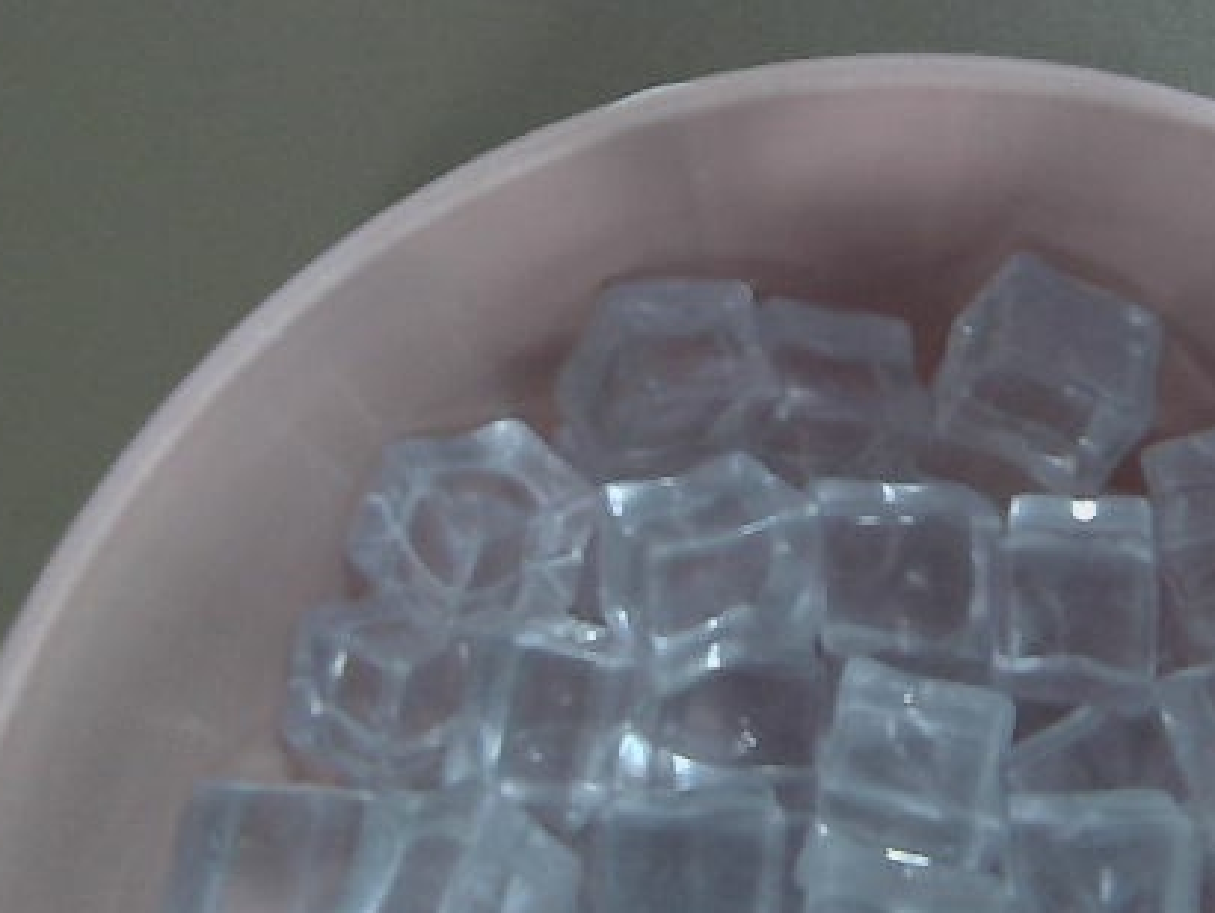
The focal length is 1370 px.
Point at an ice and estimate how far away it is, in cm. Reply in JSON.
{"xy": [265, 852], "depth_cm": 16.9}
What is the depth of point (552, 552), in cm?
18.2
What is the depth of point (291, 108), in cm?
25.7
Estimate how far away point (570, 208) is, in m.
0.159
